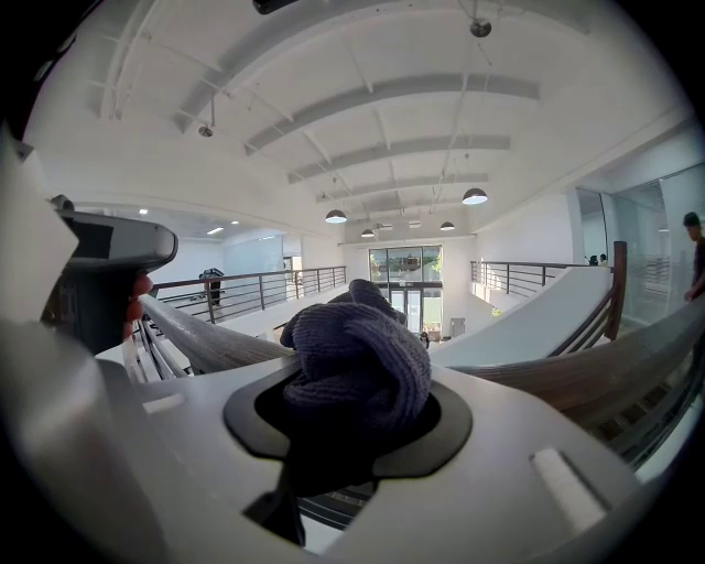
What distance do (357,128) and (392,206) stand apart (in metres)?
2.801

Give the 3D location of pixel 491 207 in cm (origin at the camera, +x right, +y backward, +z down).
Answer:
(323.7, -293.3, -157.9)

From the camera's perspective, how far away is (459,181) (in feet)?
9.674

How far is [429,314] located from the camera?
223.79 inches

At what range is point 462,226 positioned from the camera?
4.508m

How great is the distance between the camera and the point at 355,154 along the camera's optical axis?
265.2cm

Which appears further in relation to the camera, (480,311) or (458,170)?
(480,311)

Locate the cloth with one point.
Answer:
(359, 350)

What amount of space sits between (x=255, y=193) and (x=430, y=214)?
4.870 metres

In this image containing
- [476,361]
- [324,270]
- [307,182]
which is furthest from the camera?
[324,270]

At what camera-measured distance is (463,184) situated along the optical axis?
10.416 feet

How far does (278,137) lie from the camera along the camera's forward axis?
1933 millimetres

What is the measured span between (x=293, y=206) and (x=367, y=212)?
2.300 meters

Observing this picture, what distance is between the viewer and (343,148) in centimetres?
249.6

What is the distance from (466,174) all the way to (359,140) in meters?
2.454

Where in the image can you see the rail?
(204, 339)

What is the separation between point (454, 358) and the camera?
108.9cm

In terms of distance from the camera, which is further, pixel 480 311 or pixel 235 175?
pixel 480 311

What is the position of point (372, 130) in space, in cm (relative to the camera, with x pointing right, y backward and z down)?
(35.4, -208.1, -229.3)
